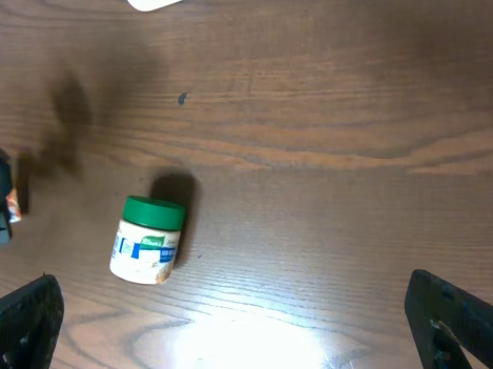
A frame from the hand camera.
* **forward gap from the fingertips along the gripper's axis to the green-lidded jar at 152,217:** 23 centimeters
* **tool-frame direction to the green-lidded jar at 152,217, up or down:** Down
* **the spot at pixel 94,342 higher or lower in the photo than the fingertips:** Lower
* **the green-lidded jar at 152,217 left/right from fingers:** Left 8 centimeters
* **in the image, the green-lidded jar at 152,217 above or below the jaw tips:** Above
